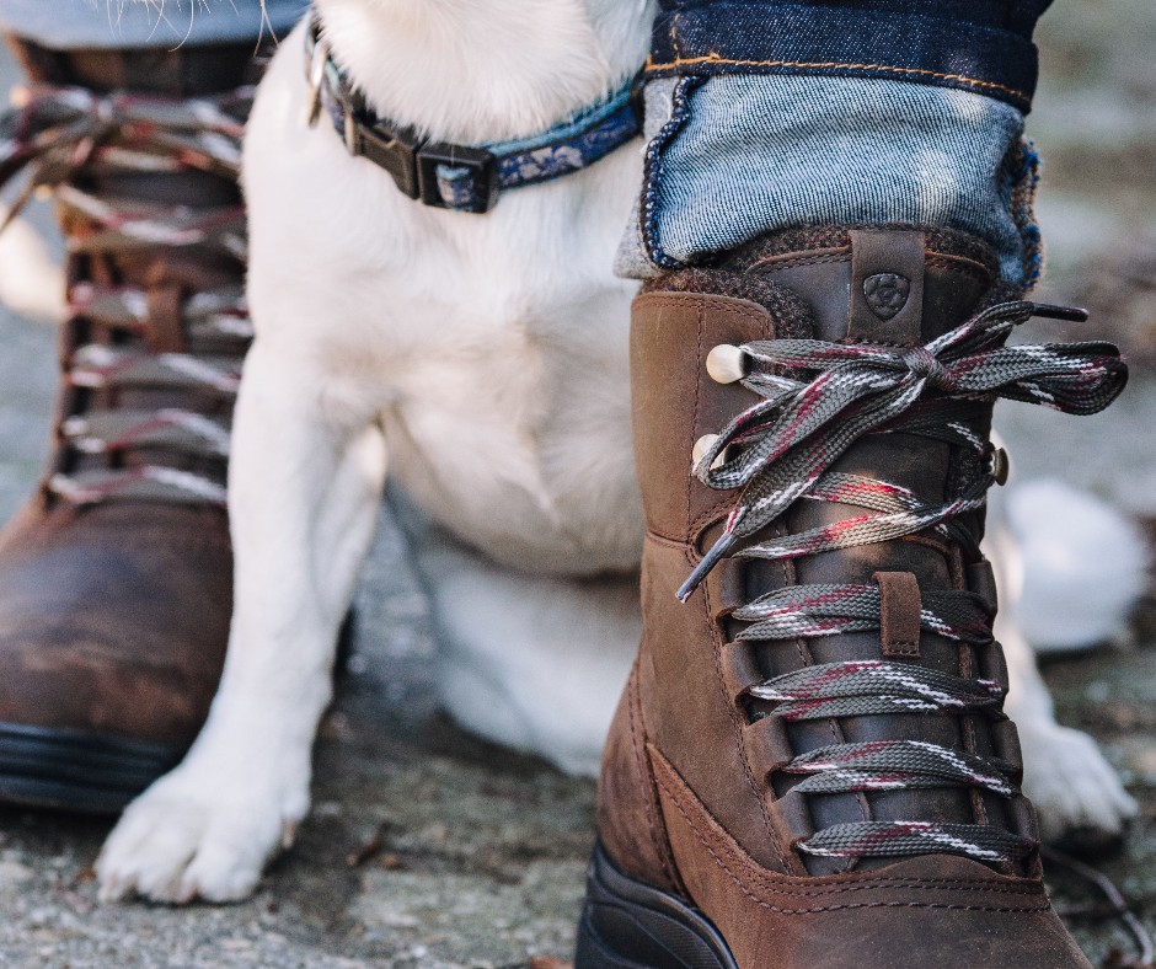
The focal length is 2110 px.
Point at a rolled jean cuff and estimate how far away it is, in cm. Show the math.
Location: (825, 167)
Edge pixels: (645, 167), (1036, 167)
Apparent size = 1036 - 645 = 391 px
Physical size ~ 13.8 cm
Distance from the camera = focal length * physical size / apparent size = 2110 * 13.8 / 391 = 74.5 cm
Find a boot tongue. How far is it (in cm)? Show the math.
Location: (921, 465)
Edge pixels: (877, 229), (882, 863)
Apparent size = sqrt((882 - 877)**2 + (863 - 229)**2) = 634 px
Physical size ~ 22.0 cm
Distance from the camera = focal length * physical size / apparent size = 2110 * 22.0 / 634 = 73.2 cm
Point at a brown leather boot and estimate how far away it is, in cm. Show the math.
Location: (823, 621)
Edge pixels: (798, 965), (854, 234)
Apparent size = sqrt((854 - 798)**2 + (965 - 234)**2) = 733 px
Physical size ~ 25.5 cm
Distance from the camera = focal length * physical size / apparent size = 2110 * 25.5 / 733 = 73.4 cm
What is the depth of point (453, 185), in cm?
84.5
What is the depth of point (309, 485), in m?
0.931
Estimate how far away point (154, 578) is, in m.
1.000
